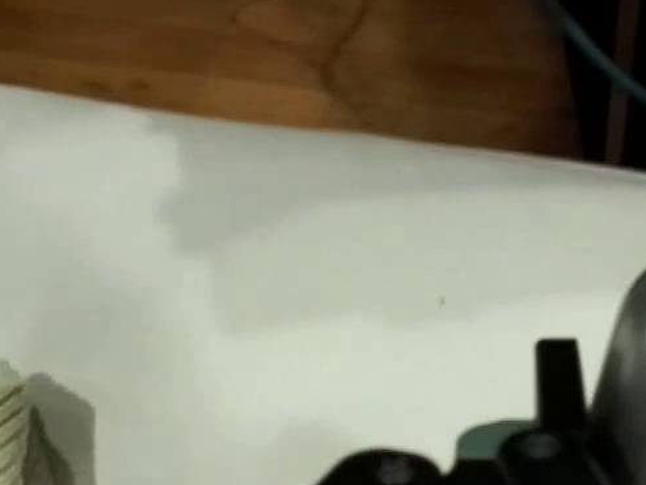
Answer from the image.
<question>Where along the depth axis is the spot at x=570, y=126, counting from the camera? Answer in a sentence.</question>
<answer>The camera sees the spot at x=570, y=126 at a depth of 1072 millimeters.</answer>
<question>Where along the depth axis is the spot at x=7, y=129, counting from the camera? Answer in a sentence.</question>
<answer>The camera sees the spot at x=7, y=129 at a depth of 529 millimeters.</answer>
<question>Where along the depth axis is the spot at x=220, y=291, counting from the camera? Answer in a sentence.</question>
<answer>The camera sees the spot at x=220, y=291 at a depth of 457 millimeters.</answer>
<question>Where along the depth axis is the spot at x=290, y=22, counting from the camera? Answer in a sentence.</question>
<answer>The camera sees the spot at x=290, y=22 at a depth of 1218 millimeters.</answer>
<question>Where along the depth axis is the spot at x=433, y=24, counting from the camera? Answer in a sentence.</question>
<answer>The camera sees the spot at x=433, y=24 at a depth of 1179 millimeters.</answer>
<question>Where along the depth axis is the spot at x=236, y=404, counting from the camera? Answer in a sentence.</question>
<answer>The camera sees the spot at x=236, y=404 at a depth of 429 millimeters.</answer>
